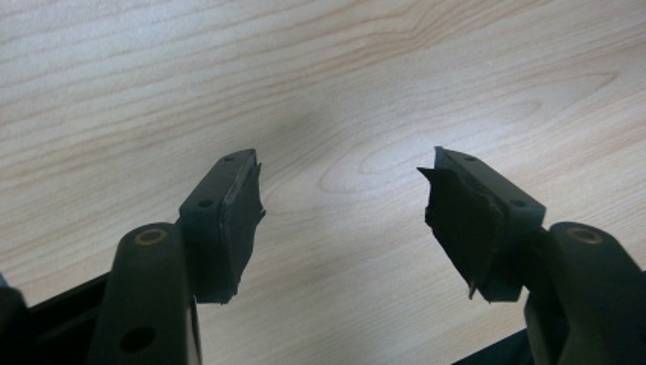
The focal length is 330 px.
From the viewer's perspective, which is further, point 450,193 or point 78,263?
point 78,263

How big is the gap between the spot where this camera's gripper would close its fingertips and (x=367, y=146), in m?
0.060

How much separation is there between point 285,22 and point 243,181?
0.300 feet

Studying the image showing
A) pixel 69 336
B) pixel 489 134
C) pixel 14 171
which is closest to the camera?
pixel 69 336

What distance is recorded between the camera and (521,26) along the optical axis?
0.167 meters

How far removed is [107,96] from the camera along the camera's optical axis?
0.141 m

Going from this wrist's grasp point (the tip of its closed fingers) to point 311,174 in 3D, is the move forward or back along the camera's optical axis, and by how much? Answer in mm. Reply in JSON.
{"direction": "forward", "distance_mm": 54}

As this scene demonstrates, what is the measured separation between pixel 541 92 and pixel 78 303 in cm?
21.2

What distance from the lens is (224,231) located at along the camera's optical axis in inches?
3.06

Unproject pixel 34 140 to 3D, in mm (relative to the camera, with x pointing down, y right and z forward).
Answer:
(-18, -123, 140)

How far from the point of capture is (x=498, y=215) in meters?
0.076

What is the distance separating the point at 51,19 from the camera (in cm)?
13.4

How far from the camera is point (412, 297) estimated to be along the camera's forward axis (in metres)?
0.183

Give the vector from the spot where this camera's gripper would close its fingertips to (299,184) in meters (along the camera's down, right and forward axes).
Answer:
(0.006, -0.016, 0.054)

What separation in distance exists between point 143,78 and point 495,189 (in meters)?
0.143

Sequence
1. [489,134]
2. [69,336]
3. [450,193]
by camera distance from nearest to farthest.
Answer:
[69,336], [450,193], [489,134]

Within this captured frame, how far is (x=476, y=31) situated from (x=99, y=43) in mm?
173

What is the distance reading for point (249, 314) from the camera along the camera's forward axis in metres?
0.168

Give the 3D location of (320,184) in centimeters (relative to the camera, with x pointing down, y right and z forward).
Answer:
(0.1, -0.1, 16.3)

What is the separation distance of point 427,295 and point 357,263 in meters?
0.046

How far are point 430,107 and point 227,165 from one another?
0.110 m

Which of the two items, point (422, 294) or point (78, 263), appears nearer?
point (78, 263)

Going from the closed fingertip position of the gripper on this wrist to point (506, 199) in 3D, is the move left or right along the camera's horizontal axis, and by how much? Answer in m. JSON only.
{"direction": "right", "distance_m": 0.039}

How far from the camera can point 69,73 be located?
13.8cm

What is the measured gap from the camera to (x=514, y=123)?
0.175 m

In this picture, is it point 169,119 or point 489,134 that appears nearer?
point 169,119

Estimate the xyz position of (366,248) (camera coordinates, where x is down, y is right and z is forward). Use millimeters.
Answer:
(34, 23, 173)
